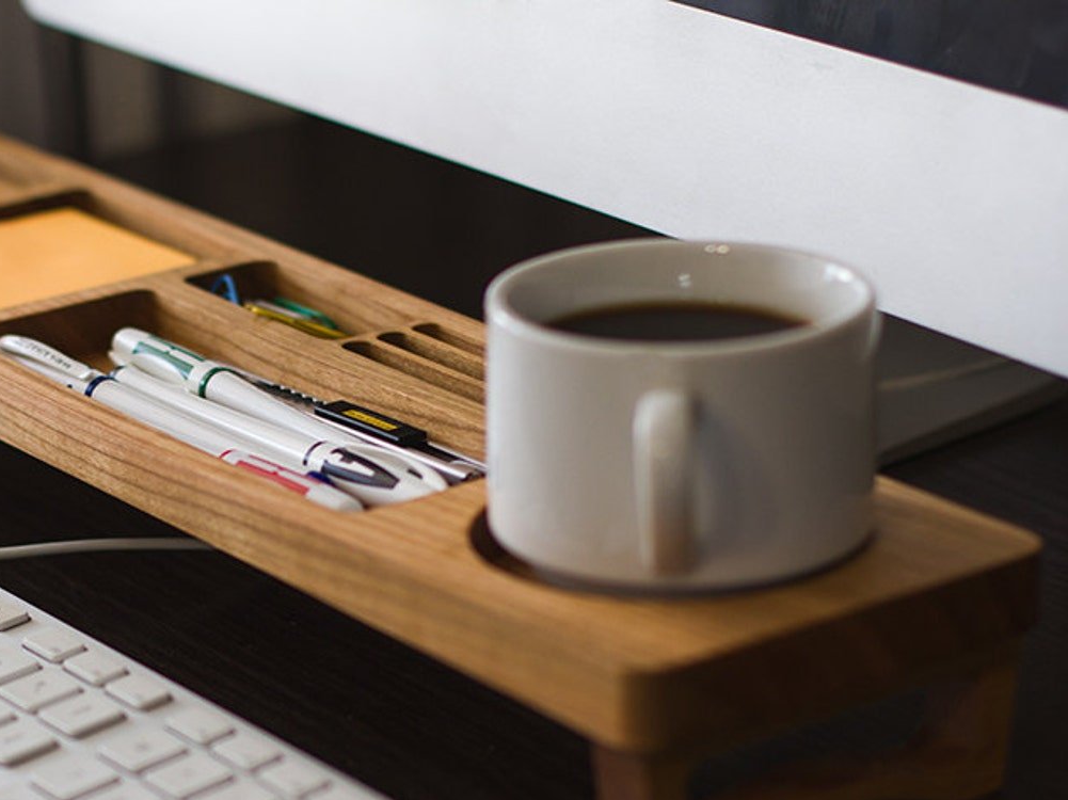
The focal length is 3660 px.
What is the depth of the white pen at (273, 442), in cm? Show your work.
Edges: (122, 363), (413, 499)
Physical span across the line of sight ≈ 8.0 cm
Span in the image = √((413 - 122)² + (499 - 363)²) = 321 px
Depth = focal length · physical span / span in the image = 3660 · 8.0 / 321 = 91.2 cm
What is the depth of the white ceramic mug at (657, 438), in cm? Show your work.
Edges: (484, 416), (875, 416)
Physical span across the line of sight ≈ 8.6 cm
Span in the image = 875 - 484 = 391 px
Depth = focal length · physical span / span in the image = 3660 · 8.6 / 391 = 80.5 cm
